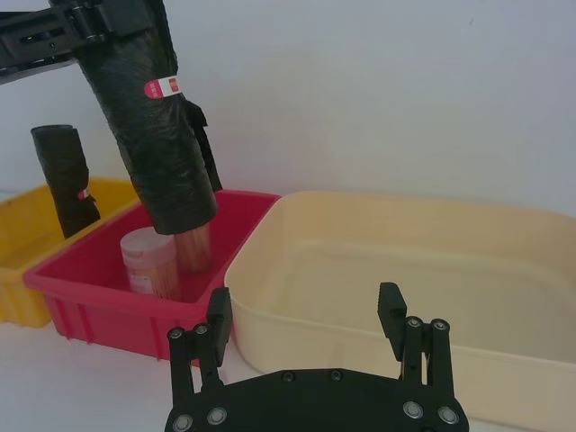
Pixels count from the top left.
| the spot at <360, 103> depth (cm) | 47.3 |
| distance from camera to the spot at <220, 389> (cm) | 10.8 |
| depth reading for the spot at <342, 179> (cm) | 52.3 |
| which nearer the spot at <433, 23> vs the spot at <66, 119> | spot at <433, 23> |
| the spot at <555, 105> depth (cm) | 42.1 |
| the spot at <80, 281> depth from viewpoint (cm) | 36.6 |
